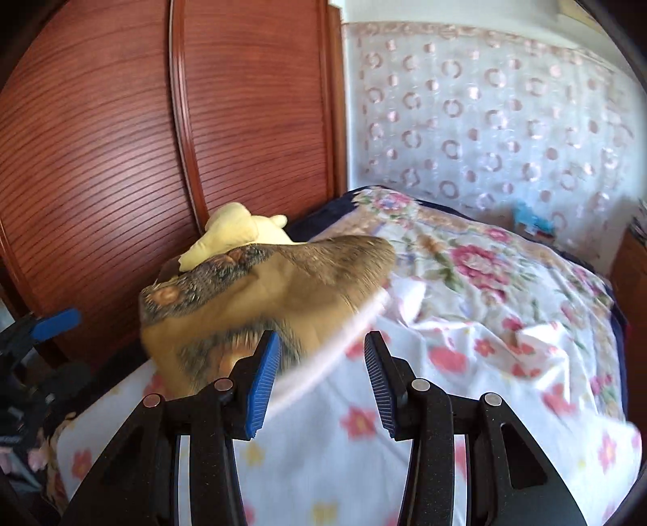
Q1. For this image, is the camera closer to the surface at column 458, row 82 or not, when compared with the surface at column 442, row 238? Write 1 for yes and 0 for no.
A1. 0

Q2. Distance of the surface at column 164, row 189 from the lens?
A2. 63.5 cm

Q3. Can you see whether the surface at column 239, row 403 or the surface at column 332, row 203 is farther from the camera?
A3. the surface at column 332, row 203

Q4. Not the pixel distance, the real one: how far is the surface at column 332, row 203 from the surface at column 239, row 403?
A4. 110.2 cm

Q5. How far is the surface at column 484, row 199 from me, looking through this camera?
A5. 139.2 cm

